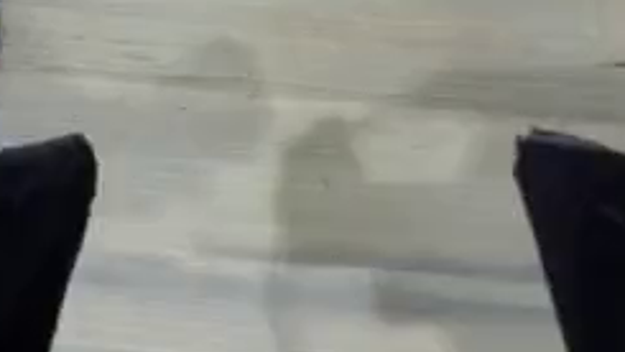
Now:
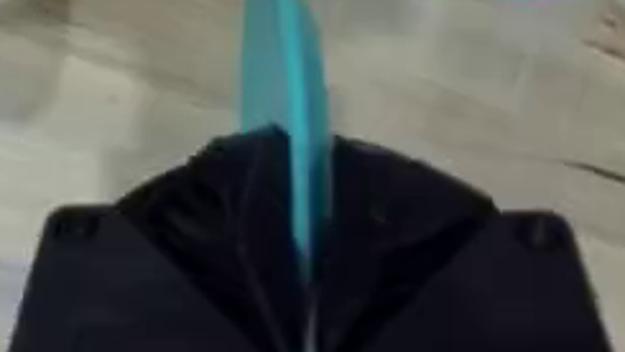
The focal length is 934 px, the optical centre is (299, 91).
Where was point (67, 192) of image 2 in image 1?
[165, 192]
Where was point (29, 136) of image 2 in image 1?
[125, 154]
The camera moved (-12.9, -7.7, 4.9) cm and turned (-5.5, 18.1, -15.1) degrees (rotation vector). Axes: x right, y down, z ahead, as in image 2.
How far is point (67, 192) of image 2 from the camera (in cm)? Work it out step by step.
Match in image 1: (165, 192)
Lens distortion: small
With the camera's turn undone = (165, 192) rotated by (5.5, -18.1, 15.1) degrees = (-170, 24)
Parallax in x = -170 − 67 = -237 px
Pixels from centre = -170 − 299 = -469 px
Depth = (focal length × move right − pixels from centre × move ahead) ÷ parallax = (934 × (-12.9) − (-469) × 4.9) ÷ (-237) = (-12048.6 − (-2298.1)) ÷ (-237) = -9750.5 ÷ (-237) = 41.1 cm
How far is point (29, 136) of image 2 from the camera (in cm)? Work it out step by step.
Match in image 1: (125, 154)
Lens distortion: small
With the camera's turn undone = (125, 154) rotated by (5.5, -18.1, 15.1) degrees = (-208, -29)
Parallax in x = -208 − 29 = -237 px
Pixels from centre = -208 − 299 = -507 px
Depth = (focal length × move right − pixels from centre × move ahead) ÷ parallax = (934 × (-12.9) − (-507) × 4.9) ÷ (-237) = (-12048.6 − (-2484.3)) ÷ (-237) = -9564.3 ÷ (-237) = 40.4 cm
